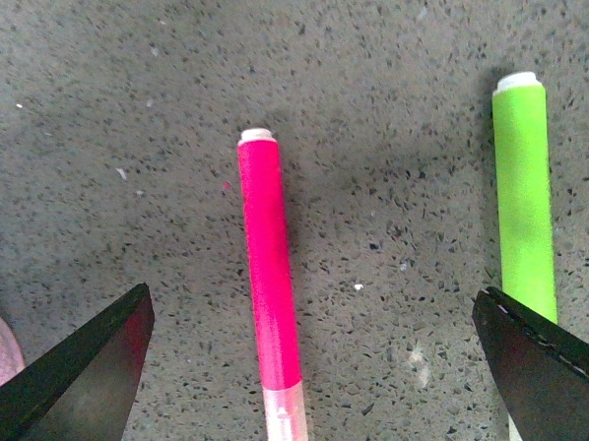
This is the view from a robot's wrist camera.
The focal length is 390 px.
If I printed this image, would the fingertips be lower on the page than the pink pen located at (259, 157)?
yes
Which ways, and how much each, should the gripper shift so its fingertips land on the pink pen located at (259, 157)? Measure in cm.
left by 1.3, up by 1.3, forward by 6.0
